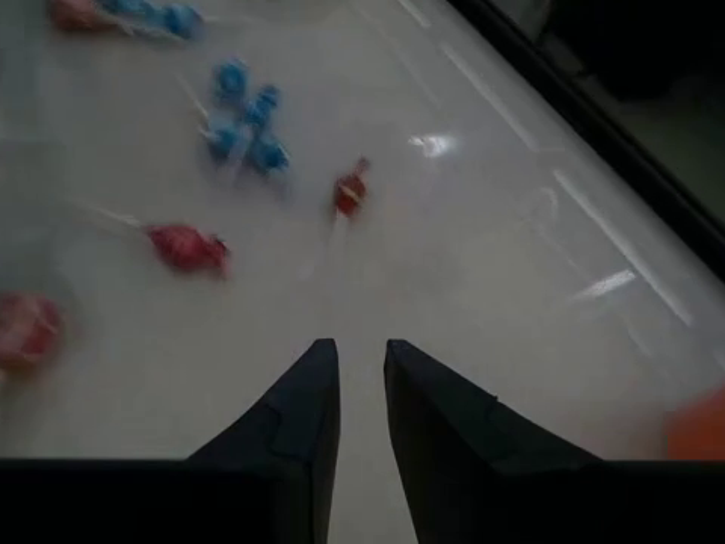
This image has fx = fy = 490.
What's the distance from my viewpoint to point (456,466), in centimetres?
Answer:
7 centimetres
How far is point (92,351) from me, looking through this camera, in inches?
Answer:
8 inches
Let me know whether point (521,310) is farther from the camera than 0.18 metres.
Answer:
yes
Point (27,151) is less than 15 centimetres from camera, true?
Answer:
no
